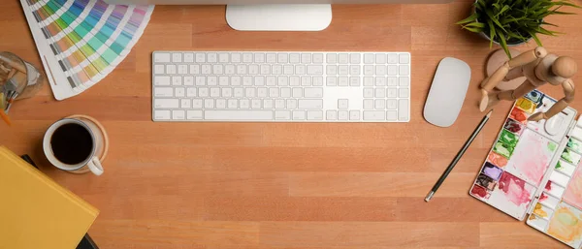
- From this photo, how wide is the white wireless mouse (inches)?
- I'd put it at 2.2in.
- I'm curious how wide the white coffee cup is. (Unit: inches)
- 3.5in
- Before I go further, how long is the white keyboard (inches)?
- I'd guess 16.2in.
